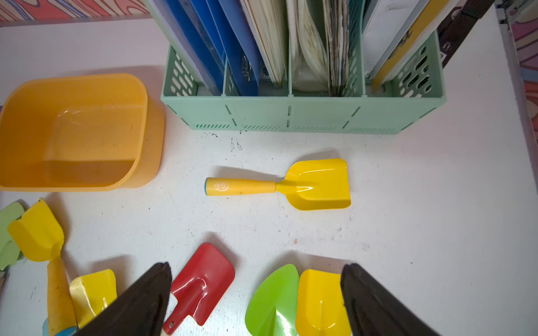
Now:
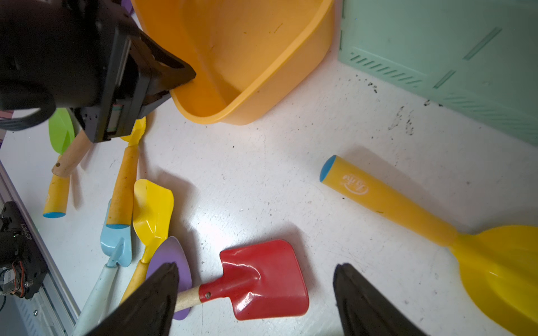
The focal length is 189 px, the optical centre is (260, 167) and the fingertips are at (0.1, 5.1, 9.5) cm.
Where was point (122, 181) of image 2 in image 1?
[54, 292]
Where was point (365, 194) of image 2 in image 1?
[228, 188]
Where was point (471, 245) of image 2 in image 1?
[284, 184]
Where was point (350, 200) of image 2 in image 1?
[231, 196]
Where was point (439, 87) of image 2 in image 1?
[236, 124]
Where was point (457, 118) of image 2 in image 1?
[255, 133]
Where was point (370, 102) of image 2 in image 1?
[216, 143]
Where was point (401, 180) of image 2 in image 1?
[248, 173]
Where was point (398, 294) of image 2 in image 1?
[275, 229]
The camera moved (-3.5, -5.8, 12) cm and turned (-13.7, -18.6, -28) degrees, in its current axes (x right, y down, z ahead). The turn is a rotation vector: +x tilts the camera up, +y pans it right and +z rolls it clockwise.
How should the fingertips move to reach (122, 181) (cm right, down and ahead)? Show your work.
Same point in image 1: (54, 292)
Lens distortion: small, but non-square pixels can throw off triangulation
Depth by eye ≈ 24.9 cm
Right of the camera = (x - centre x) · depth / focal length = (122 - 260) · 24.9 / 189 = -18.2 cm
Down from the camera = (y - centre y) · depth / focal length = (181 - 167) · 24.9 / 189 = 1.8 cm
Offset = (right, down, depth) - fingertips = (-18.2, 1.8, 24.9) - (0.1, 5.1, 9.5) = (-18.3, -3.3, 15.4) cm
Would the fingertips close on that exact spot? no
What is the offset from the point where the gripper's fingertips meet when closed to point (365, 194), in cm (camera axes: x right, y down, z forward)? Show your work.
Same point in image 1: (228, 188)
Lens distortion: small
Without the rotation = (228, 188) rotated by (13.7, 18.6, 28) degrees = (293, 141)
Shift in x = 293 - 365 = -72 px
Pixels from centre = 293 - 260 = 33 px
Depth = (focal length · move right - pixels from centre · move ahead) / shift = (189 · (-3.5) - 33 · 12) / (-72) = (-661.5 - 396) / (-72) = -1057.5 / (-72) = 14.7 cm
Right of the camera ≈ 8.2 cm
Down from the camera ≈ 1.9 cm
Offset = (right, down, depth) - fingertips = (8.2, 1.9, 14.7) - (0.1, 5.1, 9.5) = (8.1, -3.2, 5.2) cm
Would the fingertips close on that exact spot? no
